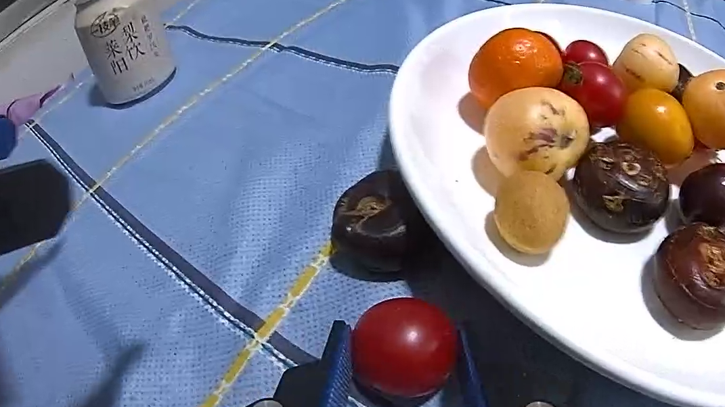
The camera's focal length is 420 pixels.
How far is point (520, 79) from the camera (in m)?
0.165
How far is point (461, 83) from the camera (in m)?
0.200
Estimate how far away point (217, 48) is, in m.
0.290
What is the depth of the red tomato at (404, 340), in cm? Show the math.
Real span ~ 2.9 cm
Endpoints: (404, 297), (404, 398)
Span in the image = 398 - 297 = 101 px
Distance from the camera = focal length * real span / span in the image = 420 * 2.9 / 101 = 12.1 cm
